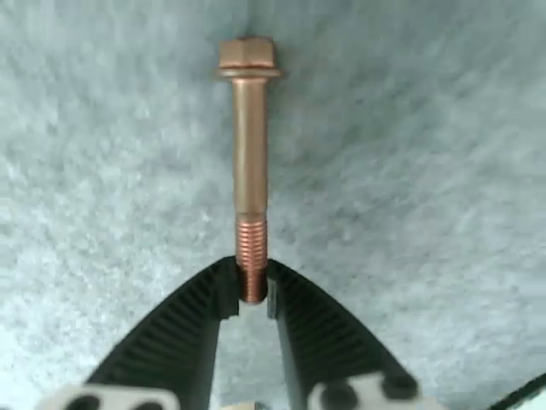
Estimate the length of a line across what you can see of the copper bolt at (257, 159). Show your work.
Actual span ≈ 6.6 cm
Edges: (246, 37), (267, 263)
Apparent span = √((267 − 246)² + (263 − 37)²) = 227 px
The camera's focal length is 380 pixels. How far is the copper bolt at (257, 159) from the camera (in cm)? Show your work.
Depth = focal length × actual span / apparent span = 380 × 6.6 / 227 = 11.0 cm
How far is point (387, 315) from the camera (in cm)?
18.4
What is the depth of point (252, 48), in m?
0.10
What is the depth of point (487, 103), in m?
0.12
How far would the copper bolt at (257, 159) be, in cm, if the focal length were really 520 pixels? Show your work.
Depth = focal length × actual span / apparent span = 520 × 6.6 / 227 = 15.1 cm
